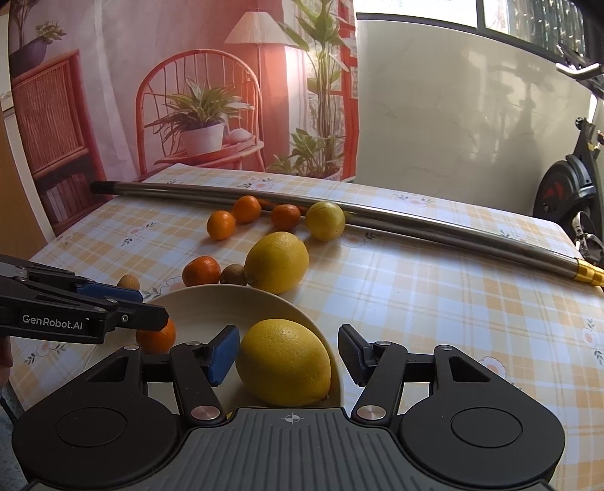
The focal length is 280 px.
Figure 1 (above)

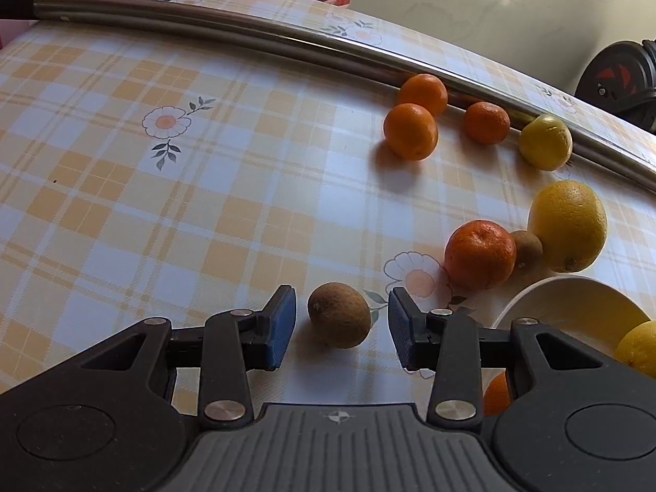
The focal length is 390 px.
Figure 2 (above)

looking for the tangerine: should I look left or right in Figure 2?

right

